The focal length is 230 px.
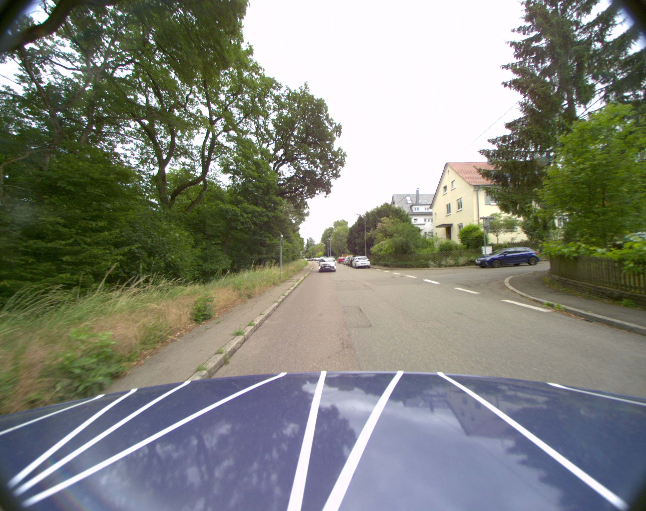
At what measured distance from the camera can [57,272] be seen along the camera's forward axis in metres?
6.91

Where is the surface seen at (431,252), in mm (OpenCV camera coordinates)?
(10546, -584, 22286)

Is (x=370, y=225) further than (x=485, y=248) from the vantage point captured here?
Yes

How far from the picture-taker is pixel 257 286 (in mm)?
9929

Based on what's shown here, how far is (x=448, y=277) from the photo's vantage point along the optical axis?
1381 centimetres

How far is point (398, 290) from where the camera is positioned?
10.2 metres

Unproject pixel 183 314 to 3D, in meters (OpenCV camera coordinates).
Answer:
(-3.21, 1.29, 5.18)

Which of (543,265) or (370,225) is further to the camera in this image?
(370,225)

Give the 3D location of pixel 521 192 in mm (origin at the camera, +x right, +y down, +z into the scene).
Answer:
(10360, -3420, 11938)

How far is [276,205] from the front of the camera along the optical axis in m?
18.0

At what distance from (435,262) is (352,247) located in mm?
23327

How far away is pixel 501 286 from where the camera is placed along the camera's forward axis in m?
9.79

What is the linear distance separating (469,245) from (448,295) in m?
16.8

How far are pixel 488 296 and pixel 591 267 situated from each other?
2692 millimetres

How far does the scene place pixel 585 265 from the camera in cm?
679

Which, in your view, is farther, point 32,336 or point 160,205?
point 160,205

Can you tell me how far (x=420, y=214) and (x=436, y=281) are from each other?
126ft

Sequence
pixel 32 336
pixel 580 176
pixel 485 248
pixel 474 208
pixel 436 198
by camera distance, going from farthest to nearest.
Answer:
pixel 436 198 > pixel 474 208 > pixel 485 248 > pixel 580 176 > pixel 32 336

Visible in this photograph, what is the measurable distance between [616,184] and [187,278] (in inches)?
690

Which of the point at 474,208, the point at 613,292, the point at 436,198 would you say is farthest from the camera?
the point at 436,198

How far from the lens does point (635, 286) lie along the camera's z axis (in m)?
5.64

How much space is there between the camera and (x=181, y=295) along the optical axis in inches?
246

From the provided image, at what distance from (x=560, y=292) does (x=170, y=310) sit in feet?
39.4
